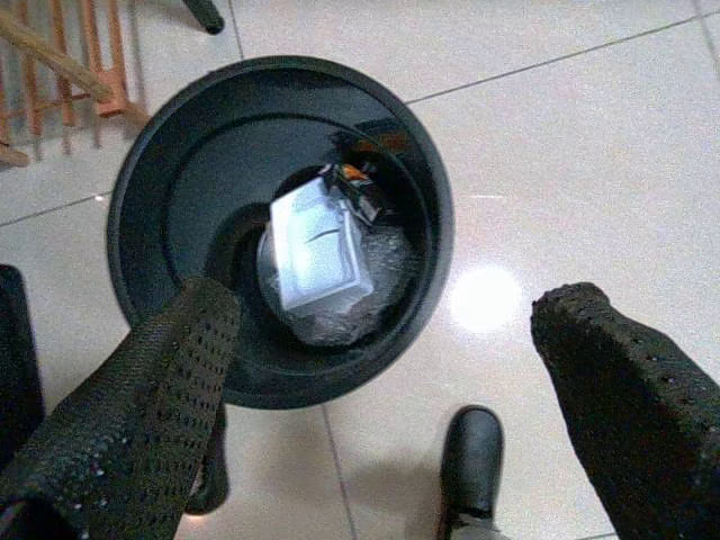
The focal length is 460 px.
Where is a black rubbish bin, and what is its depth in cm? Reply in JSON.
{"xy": [239, 135], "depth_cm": 41.2}
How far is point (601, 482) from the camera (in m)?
0.078
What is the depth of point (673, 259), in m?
0.513
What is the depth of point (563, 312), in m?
0.088
